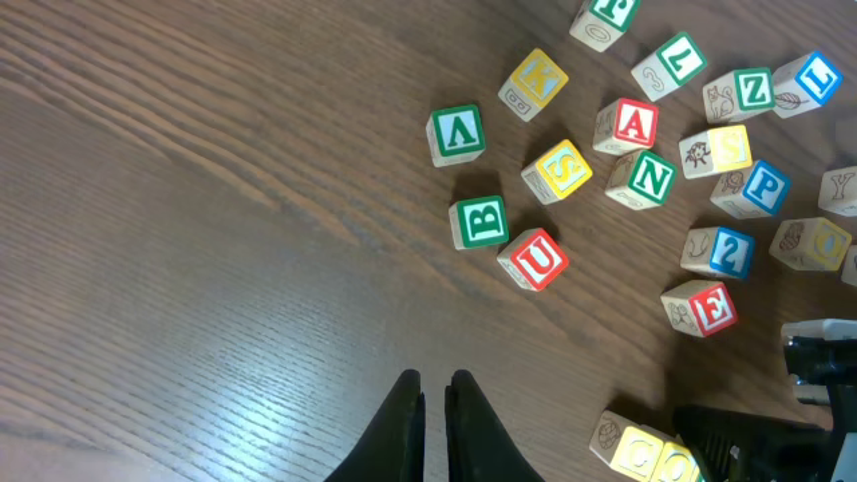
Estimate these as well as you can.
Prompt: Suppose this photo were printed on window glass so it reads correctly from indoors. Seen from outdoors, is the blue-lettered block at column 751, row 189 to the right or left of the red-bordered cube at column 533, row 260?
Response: left

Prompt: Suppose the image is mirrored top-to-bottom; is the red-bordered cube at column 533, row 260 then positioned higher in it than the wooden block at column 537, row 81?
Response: yes

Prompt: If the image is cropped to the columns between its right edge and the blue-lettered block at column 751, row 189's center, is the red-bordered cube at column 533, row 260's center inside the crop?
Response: no

